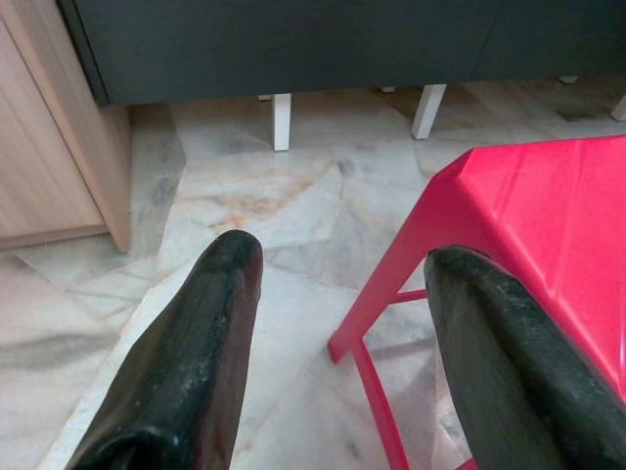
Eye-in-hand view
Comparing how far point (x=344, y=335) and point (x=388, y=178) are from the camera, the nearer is point (x=344, y=335).
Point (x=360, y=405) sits 64.6 cm from the camera.
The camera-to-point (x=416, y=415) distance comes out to 64.4 cm.
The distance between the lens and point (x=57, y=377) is 63.3 cm.
